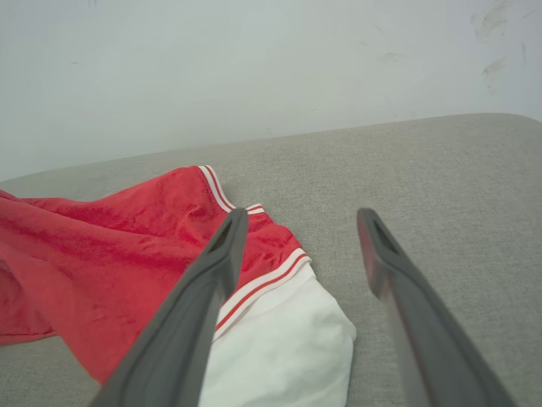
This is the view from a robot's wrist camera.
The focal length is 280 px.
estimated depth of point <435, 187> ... 0.276 m.
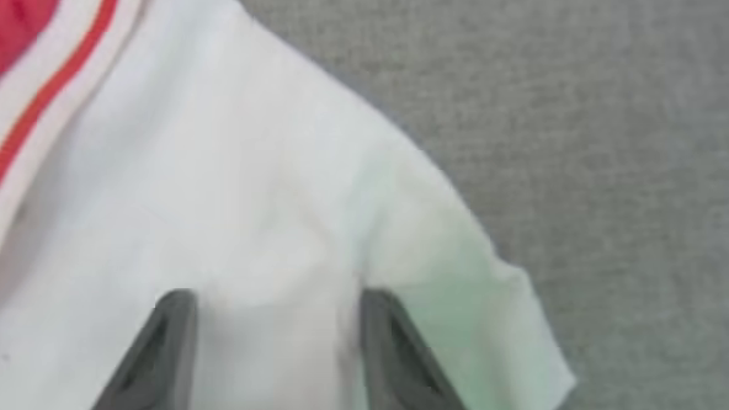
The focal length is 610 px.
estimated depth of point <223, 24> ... 0.120 m.
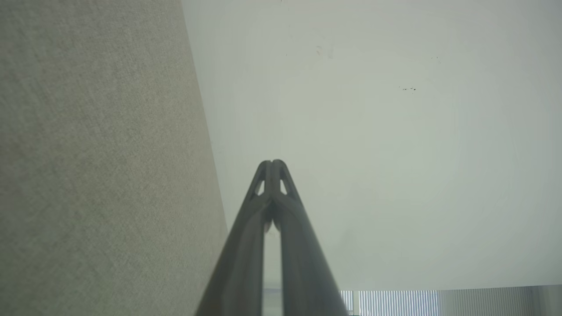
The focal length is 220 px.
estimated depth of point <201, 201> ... 0.349 m.
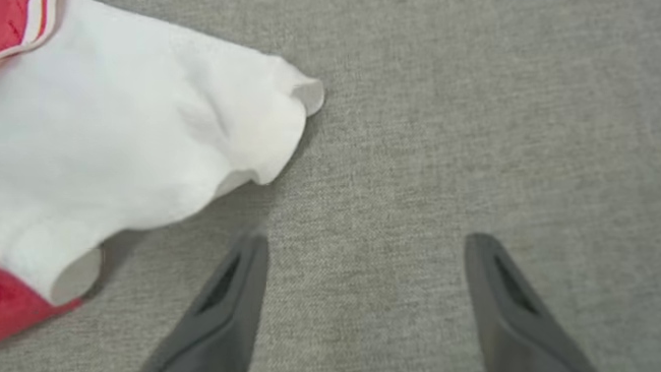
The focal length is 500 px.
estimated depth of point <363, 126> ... 0.164 m.
